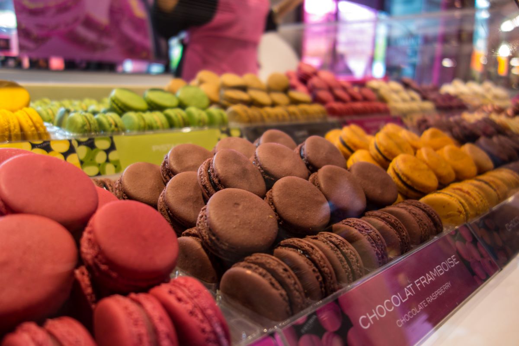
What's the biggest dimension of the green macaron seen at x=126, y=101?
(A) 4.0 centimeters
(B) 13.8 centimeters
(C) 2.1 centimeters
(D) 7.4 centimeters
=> A
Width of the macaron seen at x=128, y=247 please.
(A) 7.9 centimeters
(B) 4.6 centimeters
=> B
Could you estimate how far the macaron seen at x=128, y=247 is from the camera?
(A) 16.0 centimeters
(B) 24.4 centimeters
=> B
